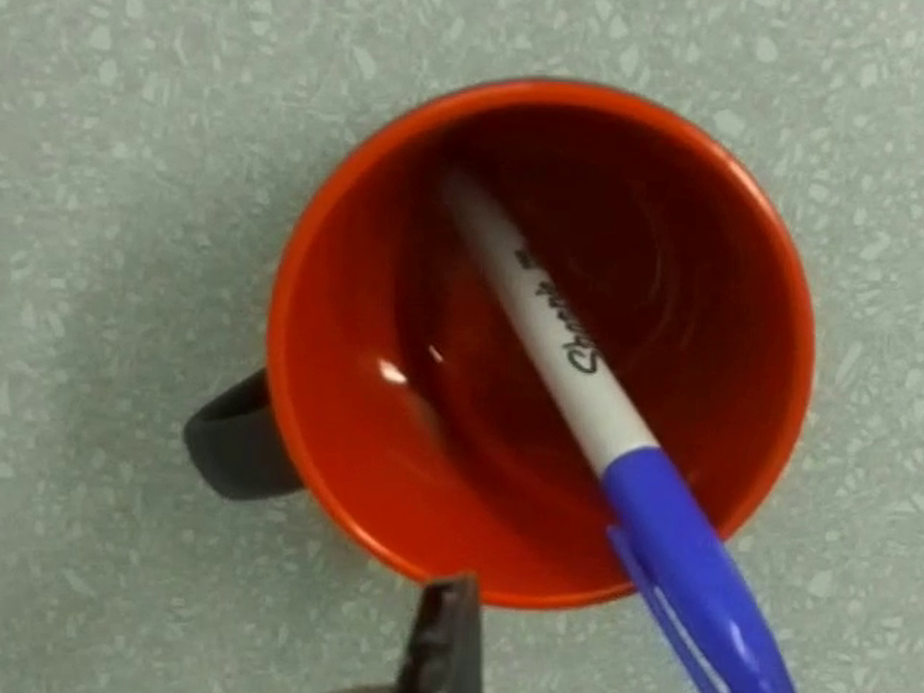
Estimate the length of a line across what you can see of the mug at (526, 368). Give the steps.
Physical span ~ 8.7 cm
Edges: (412, 577), (669, 110)
Apparent span = sqrt((669 - 412)**2 + (577 - 110)**2) = 533 px
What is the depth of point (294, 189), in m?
0.245
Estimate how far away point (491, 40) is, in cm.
23.3
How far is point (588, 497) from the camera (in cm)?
22.0
